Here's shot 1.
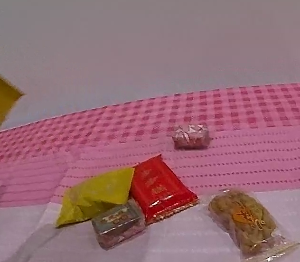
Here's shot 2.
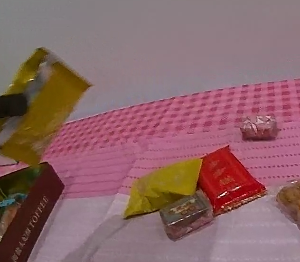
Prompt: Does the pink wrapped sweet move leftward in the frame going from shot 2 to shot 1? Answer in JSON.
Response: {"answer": "yes"}

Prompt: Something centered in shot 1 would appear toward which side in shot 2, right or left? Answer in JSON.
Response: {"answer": "right"}

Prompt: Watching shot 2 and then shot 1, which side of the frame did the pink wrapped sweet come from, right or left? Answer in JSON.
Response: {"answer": "right"}

